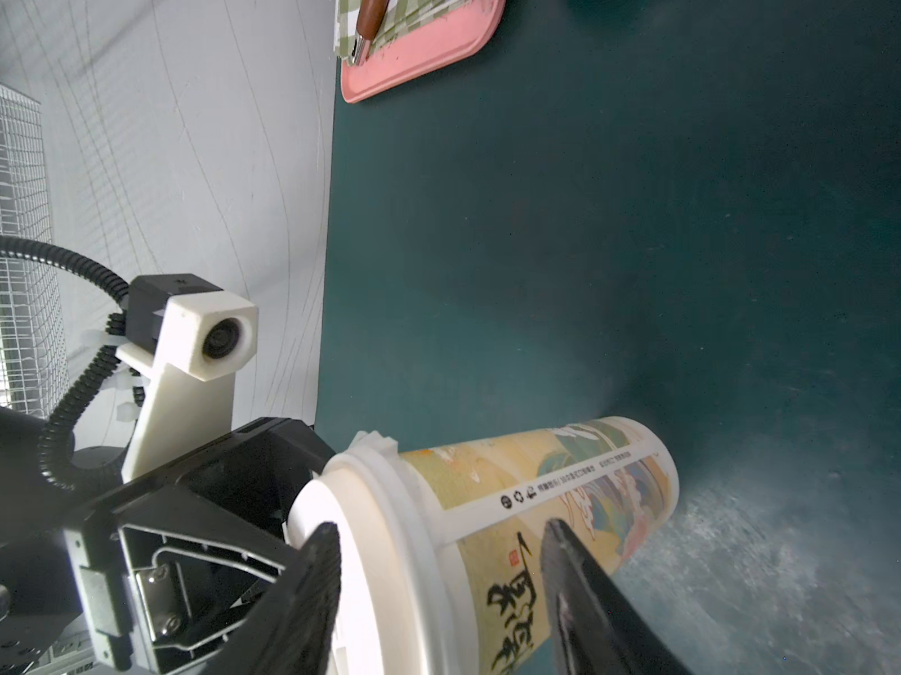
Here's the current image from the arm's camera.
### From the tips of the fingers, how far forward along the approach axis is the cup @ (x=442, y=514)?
Still 0.8 inches.

